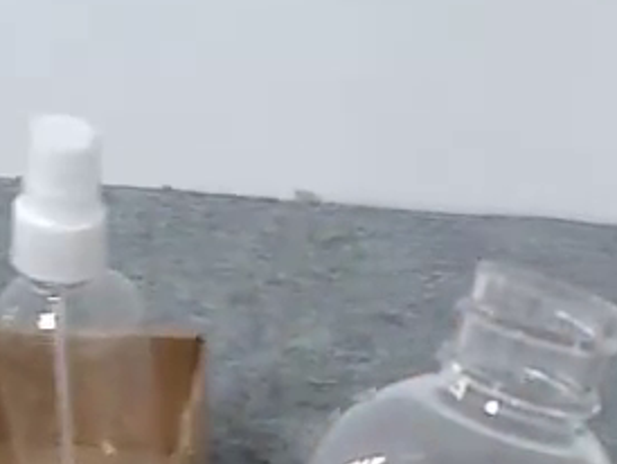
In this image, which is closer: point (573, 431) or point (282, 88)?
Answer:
point (573, 431)
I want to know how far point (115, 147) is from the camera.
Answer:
about 53.2cm
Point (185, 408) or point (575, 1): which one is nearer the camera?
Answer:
point (185, 408)
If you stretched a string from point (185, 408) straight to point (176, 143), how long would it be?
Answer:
about 21.6cm
